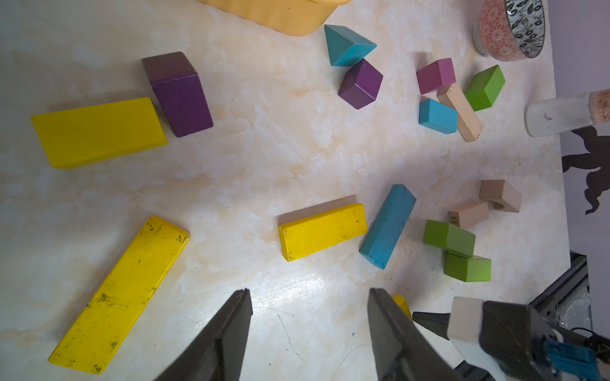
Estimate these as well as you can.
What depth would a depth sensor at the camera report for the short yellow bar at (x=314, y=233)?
Roughly 198 millimeters.
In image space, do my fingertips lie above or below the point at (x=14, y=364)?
In the frame, the fingertips are above the point at (x=14, y=364).
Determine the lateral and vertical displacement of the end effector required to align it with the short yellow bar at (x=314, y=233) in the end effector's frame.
Move the gripper 7 millimeters to the right and 41 millimeters down.
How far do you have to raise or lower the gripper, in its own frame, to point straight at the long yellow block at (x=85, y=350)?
56 millimeters down in the wrist view.
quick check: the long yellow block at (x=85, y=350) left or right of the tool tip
Easy: left.
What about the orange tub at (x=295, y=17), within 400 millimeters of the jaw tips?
yes
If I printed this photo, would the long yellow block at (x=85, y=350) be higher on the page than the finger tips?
No.
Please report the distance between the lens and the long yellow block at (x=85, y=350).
About 130 millimeters from the camera.
